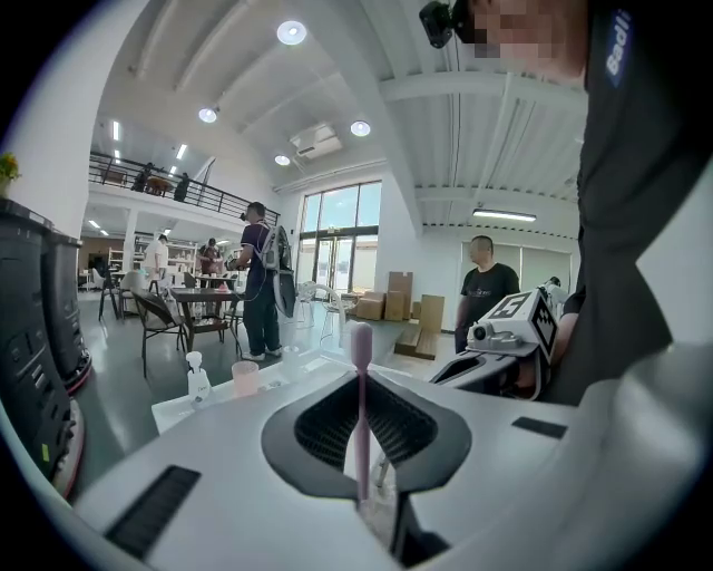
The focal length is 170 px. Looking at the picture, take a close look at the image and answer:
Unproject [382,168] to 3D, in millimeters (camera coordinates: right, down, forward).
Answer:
(758, -3819, 4781)

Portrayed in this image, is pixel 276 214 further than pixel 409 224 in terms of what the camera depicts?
Yes

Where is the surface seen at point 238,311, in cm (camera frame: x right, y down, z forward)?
(-134.1, 27.8, 163.9)

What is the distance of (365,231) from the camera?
5.33 m

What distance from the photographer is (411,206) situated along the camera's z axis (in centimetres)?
289.6

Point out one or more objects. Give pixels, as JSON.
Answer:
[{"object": "pink toothbrush", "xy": [361, 346]}]

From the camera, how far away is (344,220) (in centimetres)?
567.1

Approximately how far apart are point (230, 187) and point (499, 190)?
292.46 inches

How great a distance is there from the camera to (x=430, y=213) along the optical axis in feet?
11.63

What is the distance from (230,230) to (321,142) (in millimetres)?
4204

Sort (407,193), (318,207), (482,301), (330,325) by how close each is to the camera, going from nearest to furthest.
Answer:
(482,301), (407,193), (330,325), (318,207)

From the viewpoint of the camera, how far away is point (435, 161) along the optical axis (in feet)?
6.09

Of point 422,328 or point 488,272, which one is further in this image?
point 422,328

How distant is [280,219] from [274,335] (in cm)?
632.3

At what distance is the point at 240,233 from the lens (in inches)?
206.09

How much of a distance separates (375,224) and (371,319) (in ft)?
9.93

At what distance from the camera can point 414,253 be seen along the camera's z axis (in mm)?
4470

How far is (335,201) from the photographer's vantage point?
5.84m
